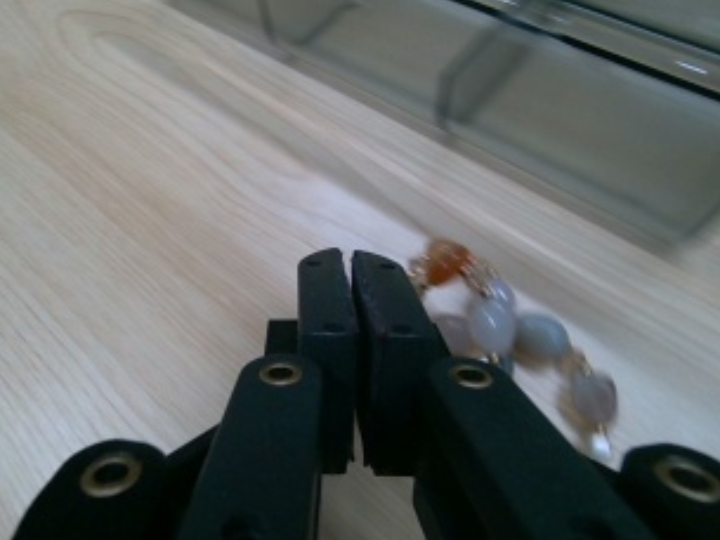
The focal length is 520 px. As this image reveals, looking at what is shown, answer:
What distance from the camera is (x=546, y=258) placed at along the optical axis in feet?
0.410

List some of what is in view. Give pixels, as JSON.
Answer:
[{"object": "beaded bracelet", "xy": [513, 336]}]

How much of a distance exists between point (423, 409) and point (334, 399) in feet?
0.044

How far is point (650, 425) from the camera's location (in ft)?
0.349

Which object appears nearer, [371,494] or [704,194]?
[371,494]

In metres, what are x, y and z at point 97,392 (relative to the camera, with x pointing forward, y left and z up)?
(0.110, 0.059, -0.028)

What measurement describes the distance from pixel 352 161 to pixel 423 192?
21 millimetres

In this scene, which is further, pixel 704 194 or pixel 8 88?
pixel 8 88

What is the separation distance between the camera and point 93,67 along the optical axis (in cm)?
16.3

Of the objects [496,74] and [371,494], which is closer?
[371,494]

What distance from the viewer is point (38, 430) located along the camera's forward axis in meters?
0.105

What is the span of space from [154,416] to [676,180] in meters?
0.136

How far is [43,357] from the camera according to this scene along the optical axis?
0.114 m

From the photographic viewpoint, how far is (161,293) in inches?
4.79

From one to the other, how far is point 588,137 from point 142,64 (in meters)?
0.137

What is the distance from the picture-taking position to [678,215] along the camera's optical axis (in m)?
0.130

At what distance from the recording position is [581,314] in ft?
0.387

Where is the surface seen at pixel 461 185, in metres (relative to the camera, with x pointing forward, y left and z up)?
(0.136, -0.026, 0.022)
